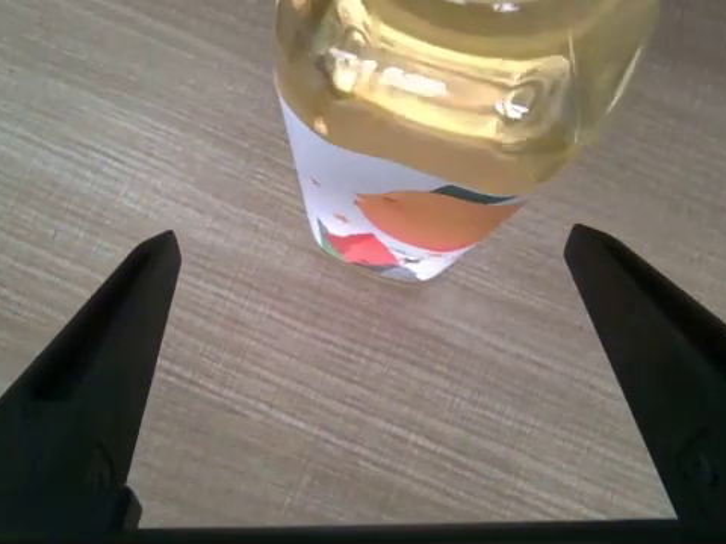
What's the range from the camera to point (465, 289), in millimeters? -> 220
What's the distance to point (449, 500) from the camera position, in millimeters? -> 200
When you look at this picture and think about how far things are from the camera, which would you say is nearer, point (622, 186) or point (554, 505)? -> point (554, 505)
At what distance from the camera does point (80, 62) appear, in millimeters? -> 238
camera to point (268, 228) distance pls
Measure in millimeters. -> 222
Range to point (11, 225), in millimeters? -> 216
